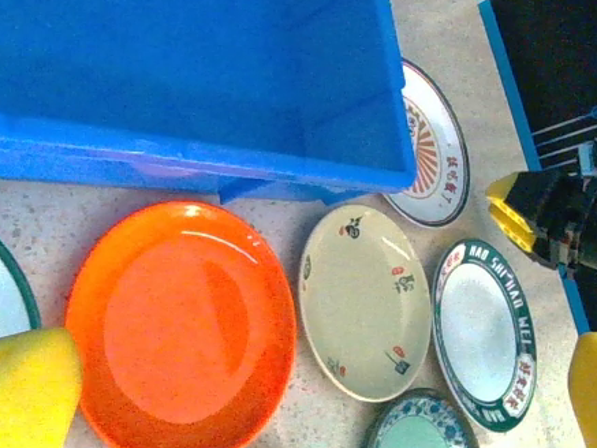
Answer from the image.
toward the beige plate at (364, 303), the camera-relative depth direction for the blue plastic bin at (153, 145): farther
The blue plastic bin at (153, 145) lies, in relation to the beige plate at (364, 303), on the left side of it in the image.
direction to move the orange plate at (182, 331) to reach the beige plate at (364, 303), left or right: right
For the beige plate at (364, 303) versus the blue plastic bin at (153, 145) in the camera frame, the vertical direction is down.
